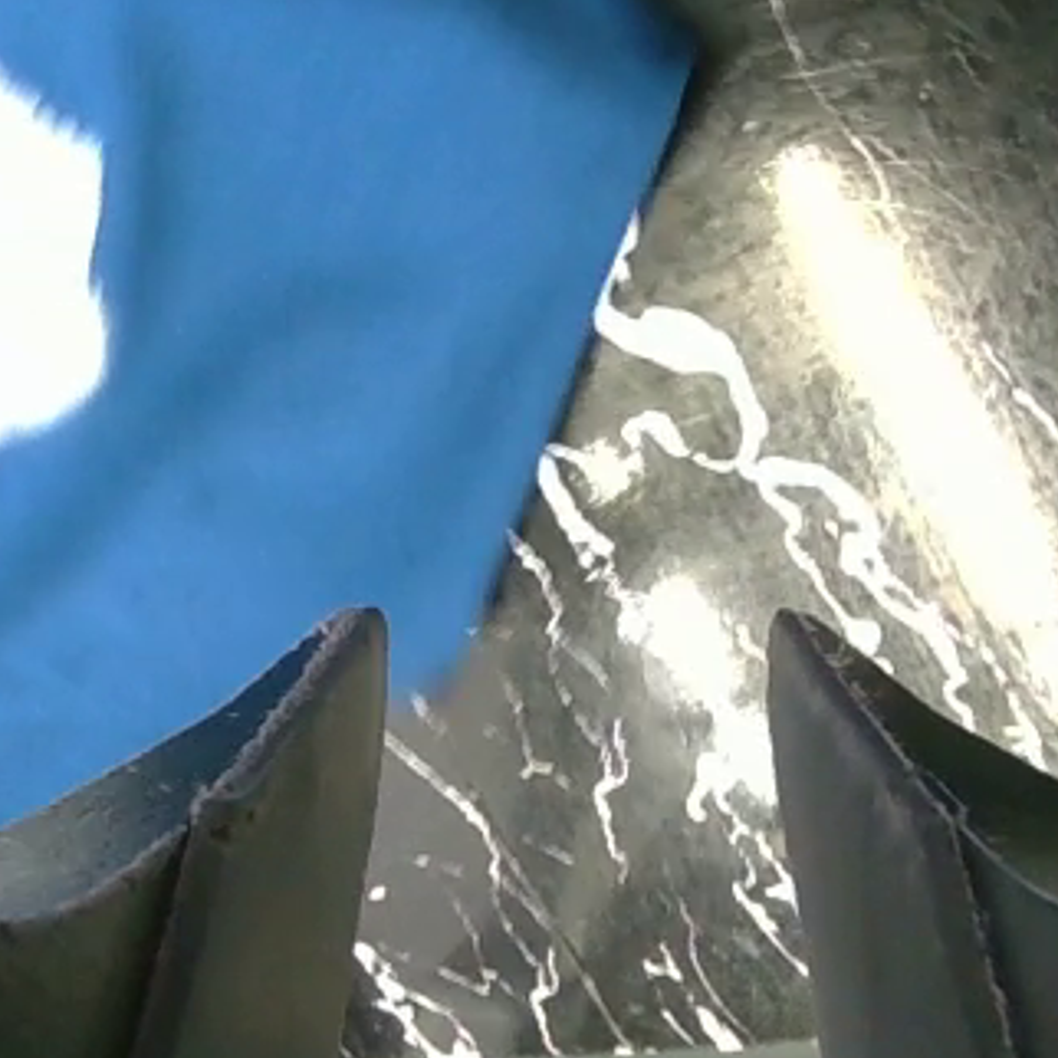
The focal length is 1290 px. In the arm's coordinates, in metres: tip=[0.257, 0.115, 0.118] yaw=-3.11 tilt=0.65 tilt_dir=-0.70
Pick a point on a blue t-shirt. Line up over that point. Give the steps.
Blue t-shirt: pixel (73, 307)
Going straight down, the gripper lands at: (874, 354)
Gap right in the picture ≈ -0.163 m
Gap up in the picture ≈ -0.003 m
Picture right, in the arm's axes = (cos(yaw), sin(yaw)) = (cos(-3.11), sin(-3.11)) = (-1.000, -0.032)
Picture up, in the arm's axes = (-sin(yaw), cos(yaw)) = (0.032, -1.000)
Move = gap right × picture right + gap up × picture up = -0.163 × (-1.000, -0.032) + (-0.003) × (0.032, -1.000) = (0.163, 0.008) m
Goal = tip + move = (0.257, 0.115) + (0.163, 0.008) = (0.420, 0.123) m
Distance to move = √(0.163² + 0.008²) = 0.163 m
Lined up already (within 0.02 m)? 0.163 ≥ 0.02, so no
